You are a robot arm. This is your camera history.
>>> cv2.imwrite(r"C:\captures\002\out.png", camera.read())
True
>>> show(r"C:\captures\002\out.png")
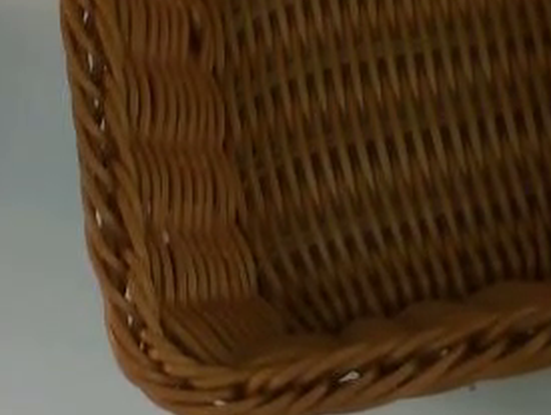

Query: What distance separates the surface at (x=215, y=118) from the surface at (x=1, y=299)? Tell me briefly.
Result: My estimate is 0.083 meters.
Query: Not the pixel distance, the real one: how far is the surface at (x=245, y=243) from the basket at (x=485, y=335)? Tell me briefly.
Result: Around 0.092 meters, point to point.
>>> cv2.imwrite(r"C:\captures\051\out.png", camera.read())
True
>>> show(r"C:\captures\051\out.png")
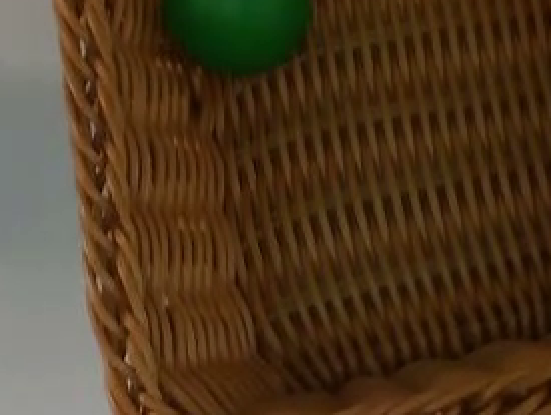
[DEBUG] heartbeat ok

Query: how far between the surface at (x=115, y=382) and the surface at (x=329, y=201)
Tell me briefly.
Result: About 0.094 meters.
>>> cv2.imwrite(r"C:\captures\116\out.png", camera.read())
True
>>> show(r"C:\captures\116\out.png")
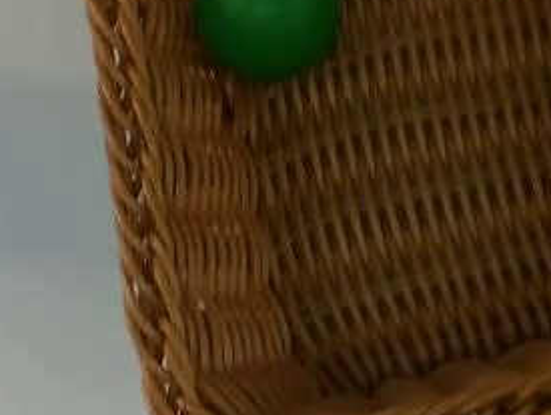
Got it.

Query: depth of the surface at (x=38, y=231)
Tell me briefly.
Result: Roughly 0.391 meters from the viewpoint.
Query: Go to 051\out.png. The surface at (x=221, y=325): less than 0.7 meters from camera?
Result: Yes.
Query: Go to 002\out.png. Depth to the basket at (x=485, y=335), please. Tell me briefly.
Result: Looks like 0.285 meters.
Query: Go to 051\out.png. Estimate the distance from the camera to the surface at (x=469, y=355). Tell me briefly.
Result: The surface at (x=469, y=355) sits about 0.339 meters away.
